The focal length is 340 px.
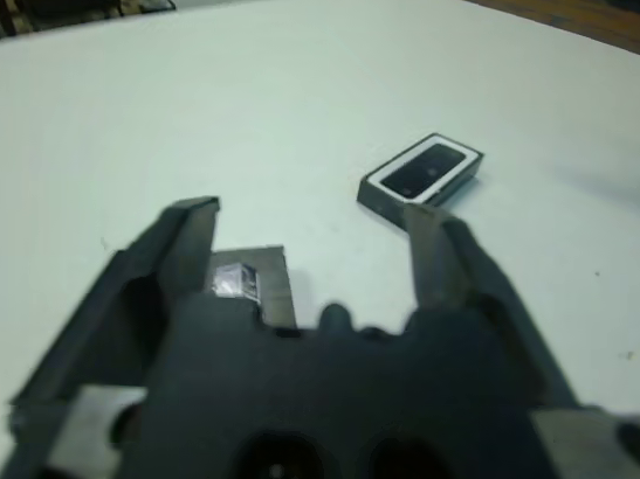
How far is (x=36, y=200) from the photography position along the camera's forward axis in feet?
0.787

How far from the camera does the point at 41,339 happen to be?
170 mm

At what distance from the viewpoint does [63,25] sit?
1795mm

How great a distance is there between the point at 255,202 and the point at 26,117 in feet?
0.832

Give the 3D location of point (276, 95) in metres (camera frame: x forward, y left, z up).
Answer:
(0.390, 0.049, 0.164)

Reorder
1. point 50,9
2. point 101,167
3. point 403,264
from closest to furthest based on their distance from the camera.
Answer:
point 403,264 < point 101,167 < point 50,9

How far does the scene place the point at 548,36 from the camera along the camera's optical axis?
2.168 ft

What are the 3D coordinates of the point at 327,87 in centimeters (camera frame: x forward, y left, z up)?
(41.5, -0.8, 18.4)

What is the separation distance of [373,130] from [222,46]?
286 millimetres

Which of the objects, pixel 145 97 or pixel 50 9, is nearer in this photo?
pixel 145 97

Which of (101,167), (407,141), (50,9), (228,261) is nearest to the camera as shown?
(228,261)

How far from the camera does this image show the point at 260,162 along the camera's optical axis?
29.5cm

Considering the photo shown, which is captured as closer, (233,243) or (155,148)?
(233,243)

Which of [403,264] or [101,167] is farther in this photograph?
[101,167]

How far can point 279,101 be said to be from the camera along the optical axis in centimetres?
38.1

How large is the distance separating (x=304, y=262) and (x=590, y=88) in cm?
51.9

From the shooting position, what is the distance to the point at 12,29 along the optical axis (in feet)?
5.802

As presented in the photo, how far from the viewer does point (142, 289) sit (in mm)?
74

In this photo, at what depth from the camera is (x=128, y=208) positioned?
0.798 feet

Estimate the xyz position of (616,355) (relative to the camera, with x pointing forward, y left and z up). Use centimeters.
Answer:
(19.3, -16.3, -6.4)

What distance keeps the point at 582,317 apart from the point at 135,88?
0.450 m

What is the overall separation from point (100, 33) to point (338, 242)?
1.700 ft

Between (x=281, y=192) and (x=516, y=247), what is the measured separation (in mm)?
175
